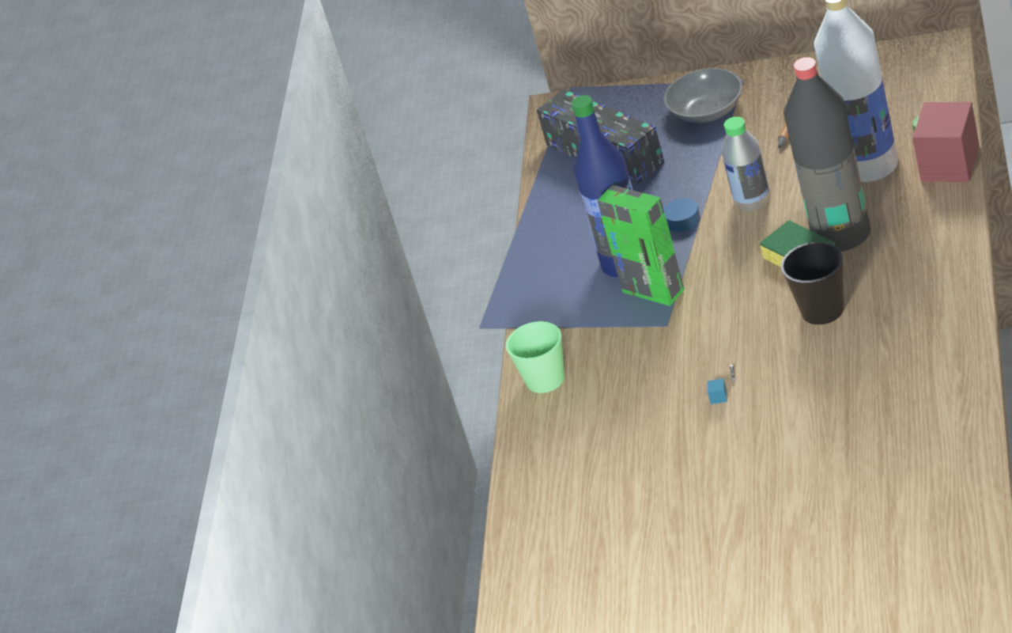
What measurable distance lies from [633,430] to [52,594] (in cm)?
165.2

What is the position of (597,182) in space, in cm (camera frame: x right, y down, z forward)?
(13.2, -19.4, 438.2)

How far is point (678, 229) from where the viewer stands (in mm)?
4542

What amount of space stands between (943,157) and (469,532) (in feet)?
4.25

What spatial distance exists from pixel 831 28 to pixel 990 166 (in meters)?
0.91

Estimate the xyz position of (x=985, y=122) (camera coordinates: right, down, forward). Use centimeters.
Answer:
(81.5, -33.0, 513.9)

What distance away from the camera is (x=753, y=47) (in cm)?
507.0

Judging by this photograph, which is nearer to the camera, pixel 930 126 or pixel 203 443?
pixel 930 126

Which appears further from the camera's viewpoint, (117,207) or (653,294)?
(117,207)

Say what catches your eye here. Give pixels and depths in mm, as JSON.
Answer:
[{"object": "cube", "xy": [717, 391], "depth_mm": 4221}, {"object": "bottle", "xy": [825, 159], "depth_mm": 4315}]

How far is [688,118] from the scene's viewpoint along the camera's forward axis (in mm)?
4705

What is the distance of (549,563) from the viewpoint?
407.2 cm

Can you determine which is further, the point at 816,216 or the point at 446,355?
the point at 446,355

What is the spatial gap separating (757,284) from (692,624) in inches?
26.53

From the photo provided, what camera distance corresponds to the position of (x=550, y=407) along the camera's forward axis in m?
4.31

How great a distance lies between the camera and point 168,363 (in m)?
5.94

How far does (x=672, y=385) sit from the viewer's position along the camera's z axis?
4.29 meters

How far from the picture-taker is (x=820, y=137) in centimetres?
429.0
